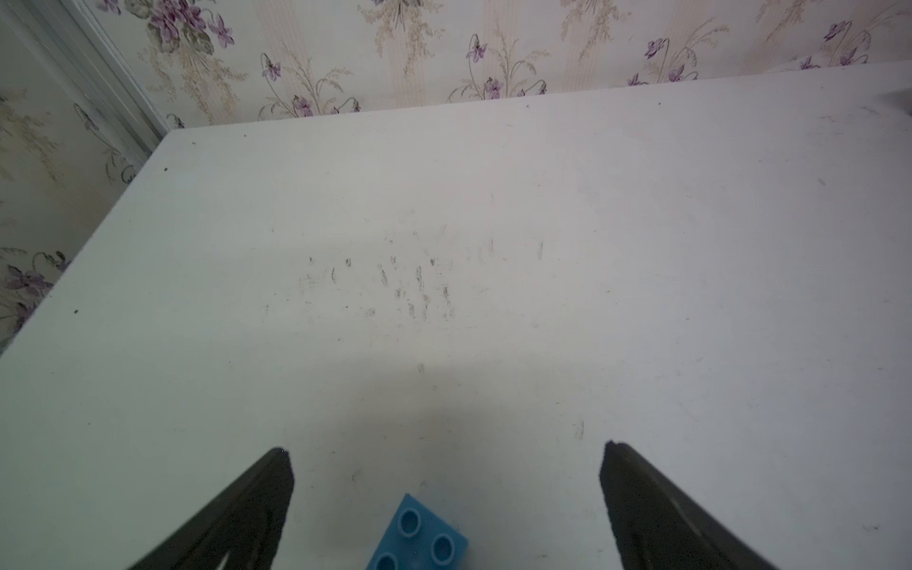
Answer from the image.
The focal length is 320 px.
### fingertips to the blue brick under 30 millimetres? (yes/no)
No.

